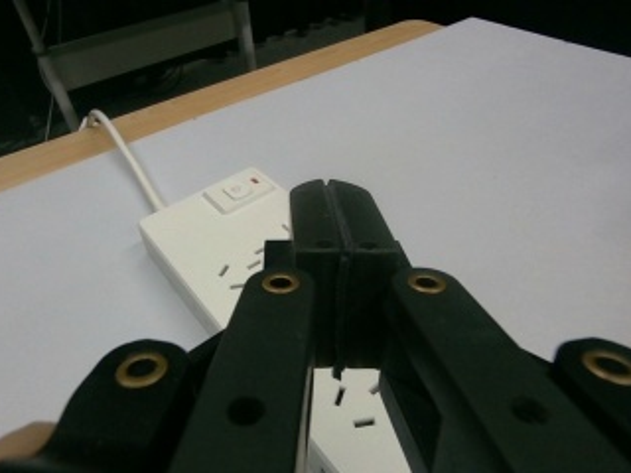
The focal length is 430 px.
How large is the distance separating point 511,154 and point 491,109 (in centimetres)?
7.3

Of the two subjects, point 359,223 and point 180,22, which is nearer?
point 359,223

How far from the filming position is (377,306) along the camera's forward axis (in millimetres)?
91

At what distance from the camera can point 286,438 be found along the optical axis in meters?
0.05

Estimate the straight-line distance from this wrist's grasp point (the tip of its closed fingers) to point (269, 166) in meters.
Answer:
0.23

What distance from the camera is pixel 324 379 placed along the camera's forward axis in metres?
0.17

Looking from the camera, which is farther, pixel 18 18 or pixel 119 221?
pixel 18 18

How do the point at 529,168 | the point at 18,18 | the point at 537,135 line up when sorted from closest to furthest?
1. the point at 529,168
2. the point at 537,135
3. the point at 18,18

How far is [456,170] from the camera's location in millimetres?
319

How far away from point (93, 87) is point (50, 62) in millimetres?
361

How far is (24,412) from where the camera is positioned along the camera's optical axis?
0.622ft

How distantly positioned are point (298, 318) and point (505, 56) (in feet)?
1.63

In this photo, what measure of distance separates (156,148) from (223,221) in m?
0.15

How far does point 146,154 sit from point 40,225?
101 mm

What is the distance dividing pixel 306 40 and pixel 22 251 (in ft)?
7.87

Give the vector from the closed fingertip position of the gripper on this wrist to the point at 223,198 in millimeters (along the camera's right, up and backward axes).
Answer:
(-57, 19, -155)

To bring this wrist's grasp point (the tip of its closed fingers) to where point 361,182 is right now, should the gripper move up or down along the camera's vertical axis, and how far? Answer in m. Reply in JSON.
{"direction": "up", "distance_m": 0.035}

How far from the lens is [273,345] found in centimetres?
6.3

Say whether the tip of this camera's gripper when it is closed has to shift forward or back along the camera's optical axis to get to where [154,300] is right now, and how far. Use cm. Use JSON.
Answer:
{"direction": "forward", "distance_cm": 12.9}

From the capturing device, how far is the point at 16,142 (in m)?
1.65

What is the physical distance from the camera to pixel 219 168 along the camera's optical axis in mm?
333

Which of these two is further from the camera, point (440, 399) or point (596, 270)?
point (596, 270)

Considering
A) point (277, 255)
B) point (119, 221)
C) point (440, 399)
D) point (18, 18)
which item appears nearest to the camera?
point (440, 399)

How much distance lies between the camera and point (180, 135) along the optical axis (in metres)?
0.38

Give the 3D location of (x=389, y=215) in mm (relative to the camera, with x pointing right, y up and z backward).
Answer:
(48, 14, -284)

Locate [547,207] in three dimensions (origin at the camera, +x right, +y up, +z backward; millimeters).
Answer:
(150, 19, -284)

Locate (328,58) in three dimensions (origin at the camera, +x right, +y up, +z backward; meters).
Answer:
(0.015, 0.216, -0.517)
